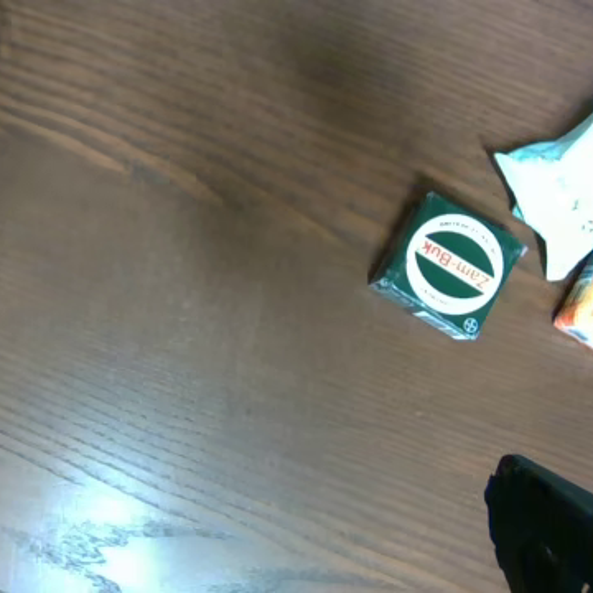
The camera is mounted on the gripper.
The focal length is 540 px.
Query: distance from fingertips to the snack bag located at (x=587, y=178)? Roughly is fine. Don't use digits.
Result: Twelve inches
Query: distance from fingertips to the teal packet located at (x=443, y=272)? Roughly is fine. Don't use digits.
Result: Nine inches
